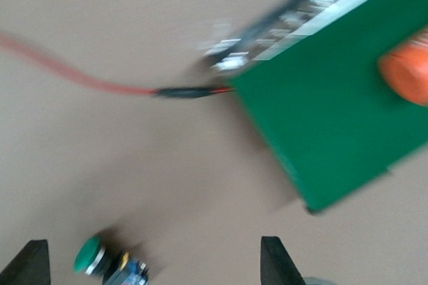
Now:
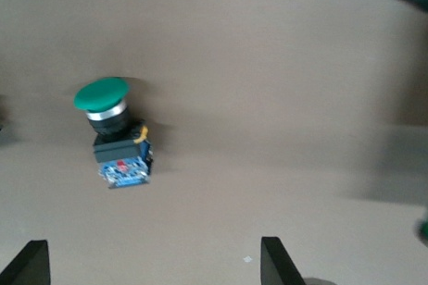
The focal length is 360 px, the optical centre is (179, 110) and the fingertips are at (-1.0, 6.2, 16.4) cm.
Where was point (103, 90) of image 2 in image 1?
[86, 250]
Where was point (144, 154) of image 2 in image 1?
[135, 270]
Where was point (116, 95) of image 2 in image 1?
[93, 249]
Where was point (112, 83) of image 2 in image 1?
[89, 243]
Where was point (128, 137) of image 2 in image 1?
[117, 267]
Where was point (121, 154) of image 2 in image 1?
[121, 280]
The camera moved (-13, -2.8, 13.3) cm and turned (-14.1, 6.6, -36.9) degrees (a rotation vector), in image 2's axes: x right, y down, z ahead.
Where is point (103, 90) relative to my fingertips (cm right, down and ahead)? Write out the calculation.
In image 1: (86, 250)
Lens distortion: small
Without the rotation = (86, 250) rotated by (14.1, -6.6, 36.9) degrees = (8, 69)
Parallax in x = 8 - 103 = -95 px
Pixels from centre = 8 - 179 = -171 px
Depth = (focal length * move right - pixels from centre * move ahead) / parallax = (360 * (-13) - (-171) * 13.3) / (-95) = (-4680 - (-2274.3)) / (-95) = -2405.7 / (-95) = 25.3 cm
Right of the camera = (x - centre x) * depth / focal length = (103 - 179) * 25.3 / 360 = -5.3 cm
Down from the camera = (y - centre y) * depth / focal length = (90 - 110) * 25.3 / 360 = -1.4 cm
Offset = (right, down, depth) - fingertips = (-5.3, -1.4, 25.3) - (-1.0, 6.2, 16.4) = (-4.3, -7.6, 8.9) cm
Would closing now pinch that exact spot? no
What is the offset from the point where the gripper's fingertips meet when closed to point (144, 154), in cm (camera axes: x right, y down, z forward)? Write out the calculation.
In image 1: (135, 270)
Lens distortion: small
Without the rotation = (135, 270) rotated by (14.1, -6.6, 36.9) degrees = (40, 114)
Parallax in x = 40 - 144 = -104 px
Pixels from centre = 40 - 179 = -139 px
Depth = (focal length * move right - pixels from centre * move ahead) / parallax = (360 * (-13) - (-139) * 13.3) / (-104) = (-4680 - (-1848.7)) / (-104) = -2831.3 / (-104) = 27.2 cm
Right of the camera = (x - centre x) * depth / focal length = (144 - 179) * 27.2 / 360 = -2.6 cm
Down from the camera = (y - centre y) * depth / focal length = (154 - 110) * 27.2 / 360 = 3.3 cm
Offset = (right, down, depth) - fingertips = (-2.6, 3.3, 27.2) - (-1.0, 6.2, 16.4) = (-1.6, -2.9, 10.8) cm
Would closing now pinch that exact spot? no
